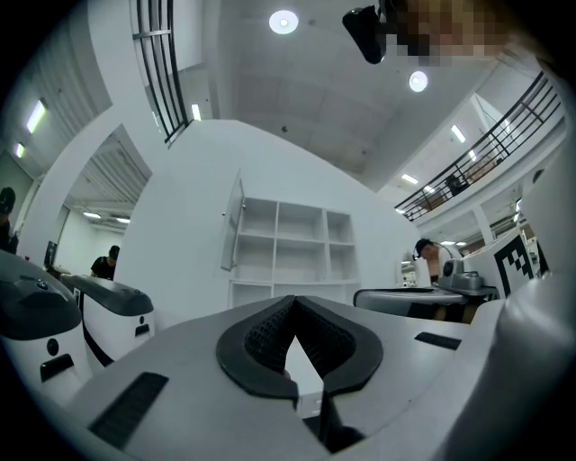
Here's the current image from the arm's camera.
Find the depth of the spot at [376, 203]. A rough figure will do.
=> 1.8 m
How far is the spot at [283, 117] from where the picture was taken? A rough figure will do.
=> 3.2 m
Give me the direct distance from the spot at [377, 206] to the spot at [199, 176]. A rough figure will do.
=> 2.3 m
